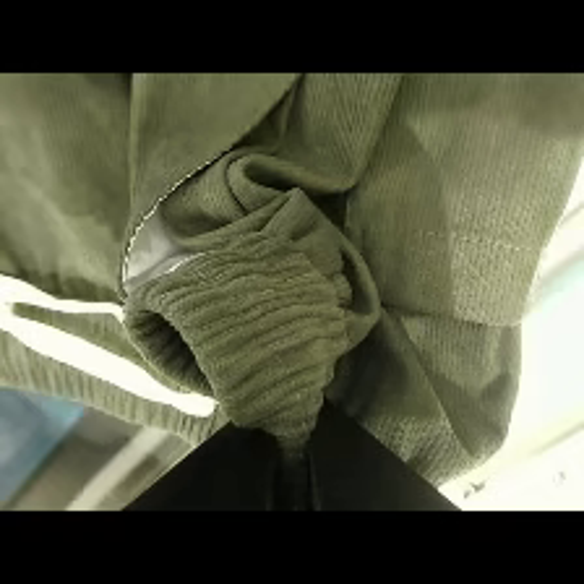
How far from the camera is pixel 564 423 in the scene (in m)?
0.260
